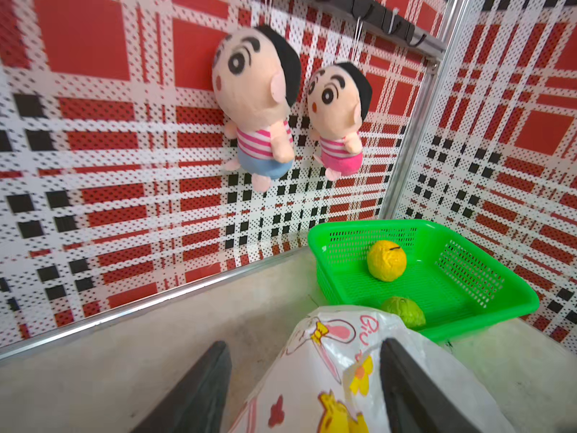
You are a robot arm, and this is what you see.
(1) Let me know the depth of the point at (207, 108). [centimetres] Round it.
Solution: 36 centimetres or so.
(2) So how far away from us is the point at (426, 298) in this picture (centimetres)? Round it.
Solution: 49 centimetres.
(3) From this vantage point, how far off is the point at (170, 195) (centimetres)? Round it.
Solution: Roughly 39 centimetres from the viewpoint.
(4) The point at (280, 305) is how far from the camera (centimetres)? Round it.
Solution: 44 centimetres from the camera.
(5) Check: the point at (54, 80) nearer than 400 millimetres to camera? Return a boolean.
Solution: True
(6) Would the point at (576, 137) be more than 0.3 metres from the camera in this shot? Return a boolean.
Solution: True
